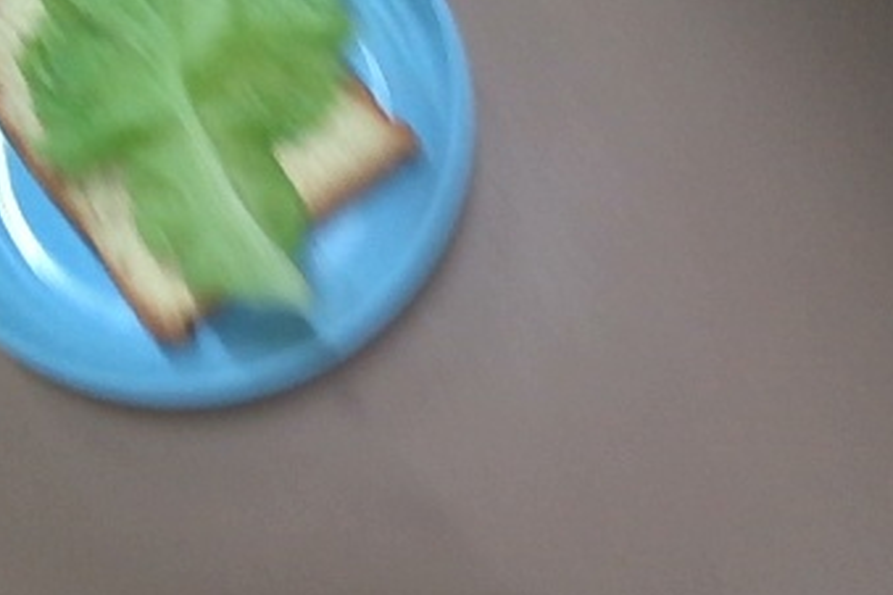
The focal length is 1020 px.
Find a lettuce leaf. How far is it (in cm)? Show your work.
Location: (185, 51)
Edge pixels: (24, 63), (336, 93)
Apparent span = sqrt((336 - 24)^2 + (93 - 63)^2) = 313 px
Physical span ≈ 9.9 cm
Depth = focal length * physical span / apparent span = 1020 * 9.9 / 313 = 32.3 cm
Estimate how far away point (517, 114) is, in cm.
37.3
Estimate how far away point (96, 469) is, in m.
0.34
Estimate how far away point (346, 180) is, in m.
0.34
